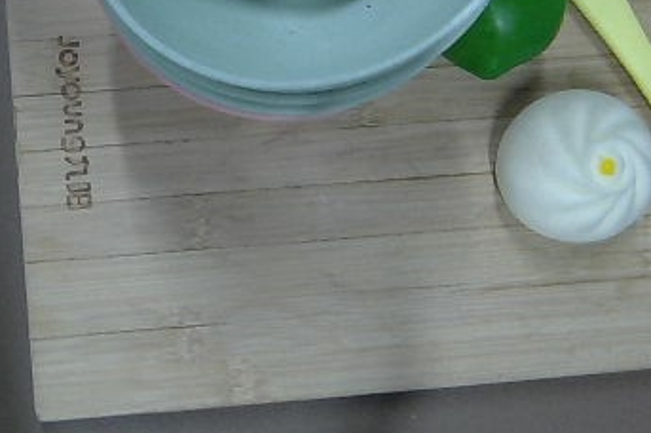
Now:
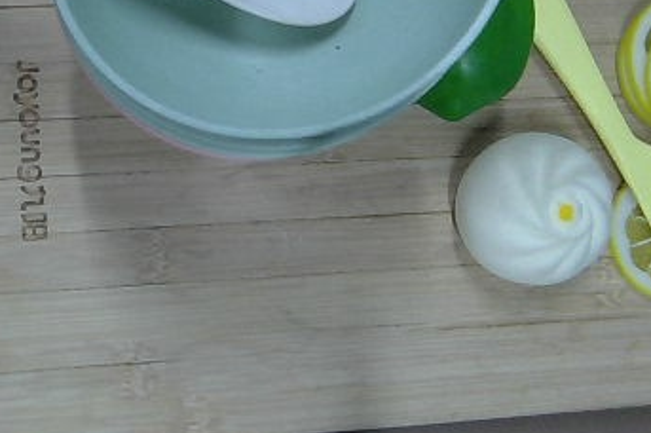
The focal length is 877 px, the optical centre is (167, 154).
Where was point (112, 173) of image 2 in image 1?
[153, 142]
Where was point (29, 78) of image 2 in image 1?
[70, 53]
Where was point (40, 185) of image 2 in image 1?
[84, 155]
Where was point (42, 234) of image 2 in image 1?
[87, 203]
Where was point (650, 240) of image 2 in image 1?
out of view
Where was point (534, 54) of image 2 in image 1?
[572, 11]
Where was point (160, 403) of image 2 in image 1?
[206, 366]
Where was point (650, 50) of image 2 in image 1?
out of view
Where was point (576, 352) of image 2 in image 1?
[624, 311]
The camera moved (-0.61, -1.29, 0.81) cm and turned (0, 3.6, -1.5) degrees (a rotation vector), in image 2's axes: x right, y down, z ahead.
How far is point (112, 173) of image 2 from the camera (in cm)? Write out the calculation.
In image 1: (153, 142)
Lens distortion: small
Without the rotation = (153, 142) rotated by (0, -3.6, 1.5) degrees = (98, 141)
Disparity in y = 141 - 173 = -32 px
Pixels from centre = 141 - 154 = -13 px
Depth = (focal length * move down - pixels from centre * move ahead) / disparity = (877 * (-1.29) - (-13) * 0.81) / (-32) = (-1131.33 - (-10.53)) / (-32) = -1120.8 / (-32) = 35.0 cm
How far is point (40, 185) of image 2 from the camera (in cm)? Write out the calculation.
In image 1: (84, 155)
Lens distortion: small
Without the rotation = (84, 155) rotated by (0, -3.6, 1.5) degrees = (28, 152)
Disparity in y = 152 - 185 = -33 px
Pixels from centre = 152 - 154 = -2 px
Depth = (focal length * move down - pixels from centre * move ahead) / disparity = (877 * (-1.29) - (-2) * 0.81) / (-33) = (-1131.33 - (-1.62)) / (-33) = -1129.71 / (-33) = 34.2 cm
